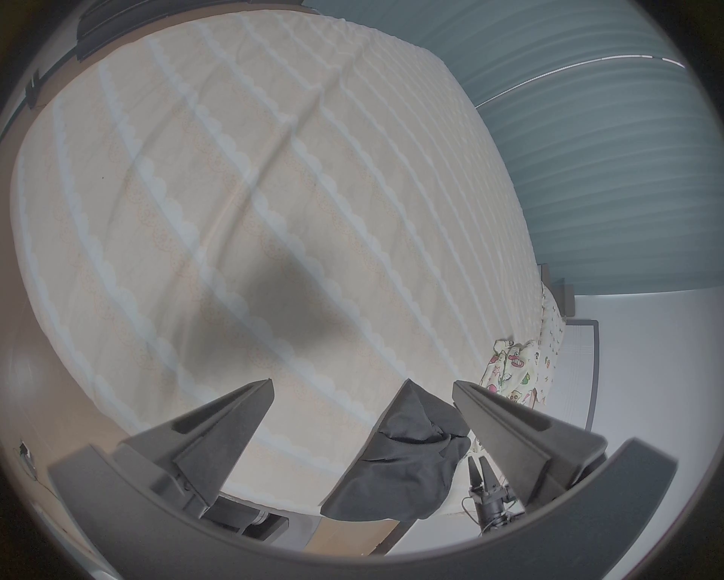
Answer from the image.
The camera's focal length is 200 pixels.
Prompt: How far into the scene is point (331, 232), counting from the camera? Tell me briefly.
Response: The camera depth at point (331, 232) is 19.9 centimetres.

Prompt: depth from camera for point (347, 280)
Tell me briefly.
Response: The distance between the lens and point (347, 280) is 20.8 centimetres.

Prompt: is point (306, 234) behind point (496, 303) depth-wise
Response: no

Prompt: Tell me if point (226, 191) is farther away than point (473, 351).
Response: no

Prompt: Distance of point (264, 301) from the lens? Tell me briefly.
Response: Point (264, 301) lies at roughly 16.0 centimetres from the camera.

